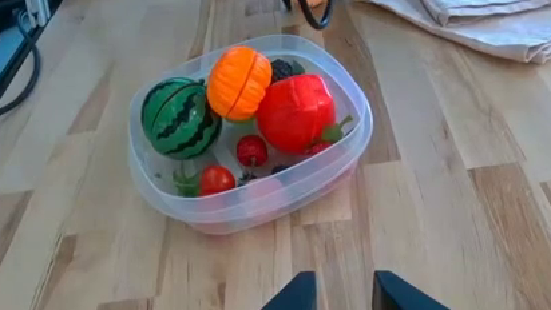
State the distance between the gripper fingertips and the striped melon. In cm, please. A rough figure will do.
Something like 23 centimetres.
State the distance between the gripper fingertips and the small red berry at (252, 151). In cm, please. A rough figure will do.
Something like 22 centimetres.
